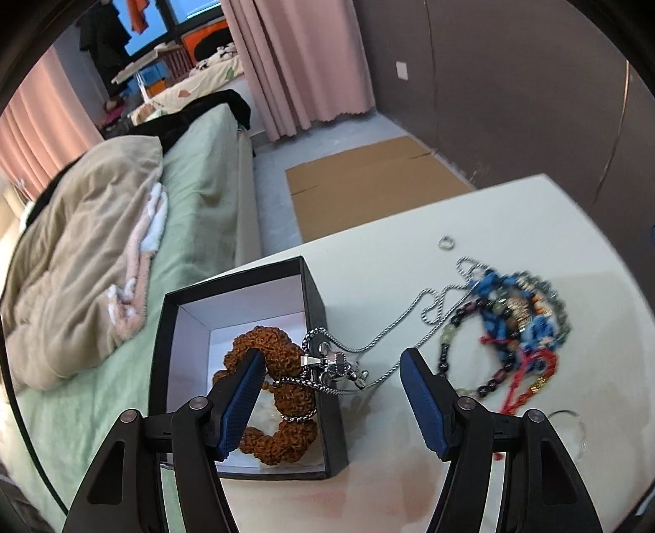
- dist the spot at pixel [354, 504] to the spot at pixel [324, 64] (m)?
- roughly 1.634 m
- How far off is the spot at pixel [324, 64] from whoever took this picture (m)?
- roughly 1.120 m
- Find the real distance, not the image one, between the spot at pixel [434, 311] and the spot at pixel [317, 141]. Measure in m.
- roughly 1.400 m
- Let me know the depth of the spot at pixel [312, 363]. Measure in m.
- roughly 0.103 m
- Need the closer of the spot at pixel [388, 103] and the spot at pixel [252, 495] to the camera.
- the spot at pixel [252, 495]
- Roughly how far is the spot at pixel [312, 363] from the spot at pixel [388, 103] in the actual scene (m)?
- roughly 1.573 m
